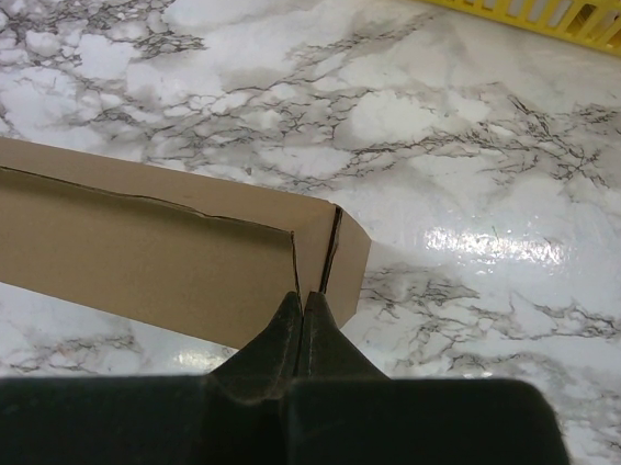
Q: Range to the spot at (64, 340)?
A: approximately 38.5 cm
Q: Give the depth of the spot at (273, 358) relative to the camera.
A: approximately 9.0 cm
Q: does the camera sit more than 21 cm from the spot at (487, 305)
Reply YES or NO.
A: YES
Q: Estimate the real-world distance between the spot at (391, 346) and the spot at (273, 358).
A: approximately 25.6 cm
Q: What distance separates the spot at (252, 118) from the camera?
A: approximately 36.8 cm
